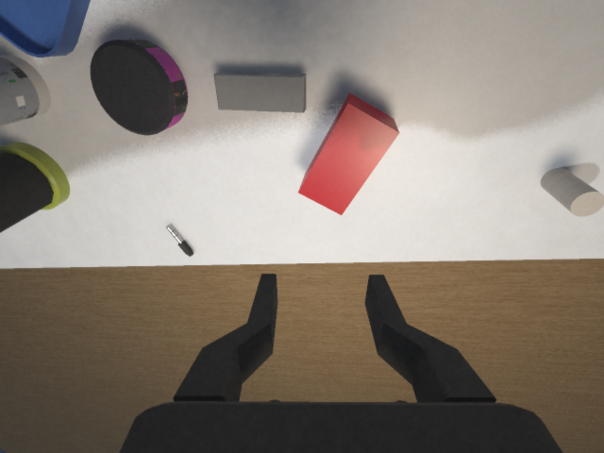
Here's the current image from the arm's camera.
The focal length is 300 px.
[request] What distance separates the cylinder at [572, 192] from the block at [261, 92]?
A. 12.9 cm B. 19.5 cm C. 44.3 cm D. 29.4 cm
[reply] D
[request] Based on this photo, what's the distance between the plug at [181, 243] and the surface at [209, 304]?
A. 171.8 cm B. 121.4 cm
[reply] B
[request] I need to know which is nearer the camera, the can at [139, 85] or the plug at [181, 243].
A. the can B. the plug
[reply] A
